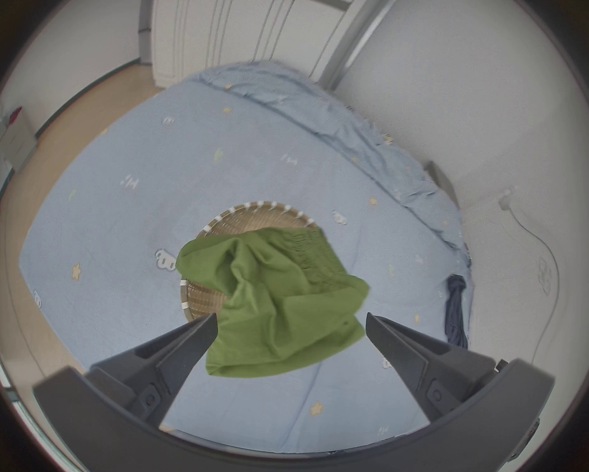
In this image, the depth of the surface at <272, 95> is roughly 51 cm.
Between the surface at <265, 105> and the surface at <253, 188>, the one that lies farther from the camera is the surface at <265, 105>.
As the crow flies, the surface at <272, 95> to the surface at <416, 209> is 78 cm.
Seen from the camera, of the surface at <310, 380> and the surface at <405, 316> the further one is the surface at <405, 316>.
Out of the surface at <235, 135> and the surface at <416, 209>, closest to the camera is the surface at <235, 135>.
